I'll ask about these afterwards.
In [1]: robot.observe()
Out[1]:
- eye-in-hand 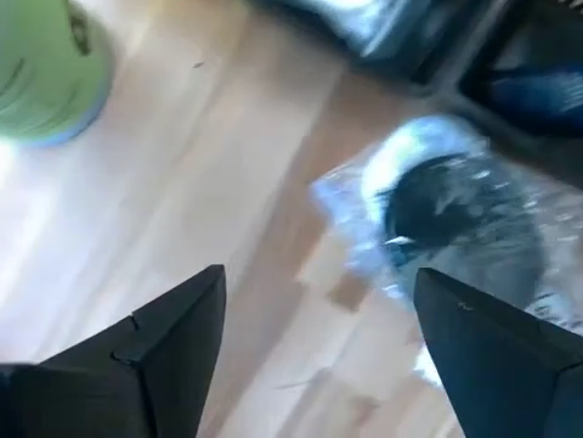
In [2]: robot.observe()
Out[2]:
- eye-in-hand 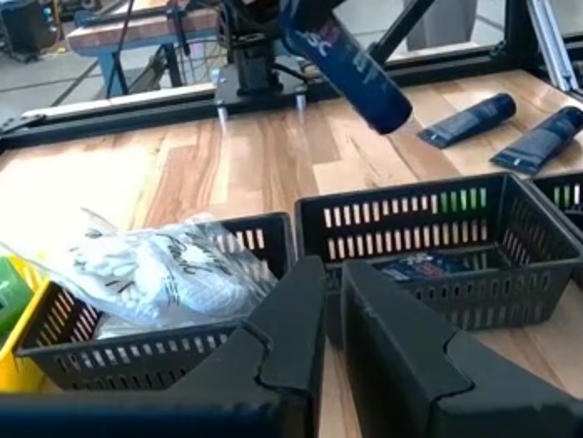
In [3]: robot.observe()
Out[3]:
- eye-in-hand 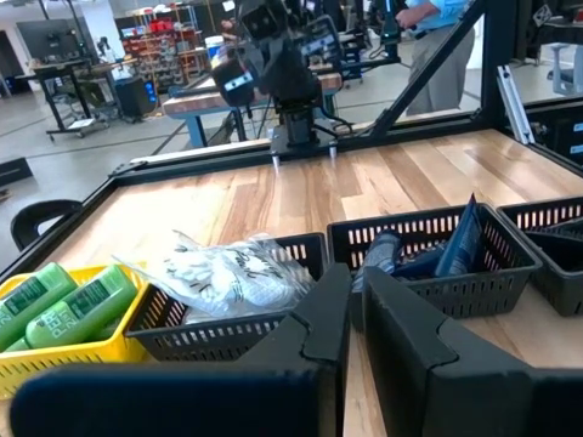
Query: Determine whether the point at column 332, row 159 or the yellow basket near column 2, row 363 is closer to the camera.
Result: the yellow basket near column 2, row 363
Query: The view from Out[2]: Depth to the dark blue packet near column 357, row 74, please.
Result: 32.5cm
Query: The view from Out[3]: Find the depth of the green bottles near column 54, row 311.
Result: 31.5cm
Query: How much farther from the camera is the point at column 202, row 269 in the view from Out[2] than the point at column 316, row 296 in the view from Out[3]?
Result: 22.9cm
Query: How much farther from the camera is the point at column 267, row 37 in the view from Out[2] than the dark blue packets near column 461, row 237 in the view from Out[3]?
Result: 39.0cm
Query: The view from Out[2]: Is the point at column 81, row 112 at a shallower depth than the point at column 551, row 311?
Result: no
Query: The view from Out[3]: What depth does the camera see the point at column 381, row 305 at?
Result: 8.0cm
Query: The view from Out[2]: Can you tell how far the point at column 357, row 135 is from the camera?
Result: 61.6cm
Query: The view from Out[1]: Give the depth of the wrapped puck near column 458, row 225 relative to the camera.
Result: 22.1cm
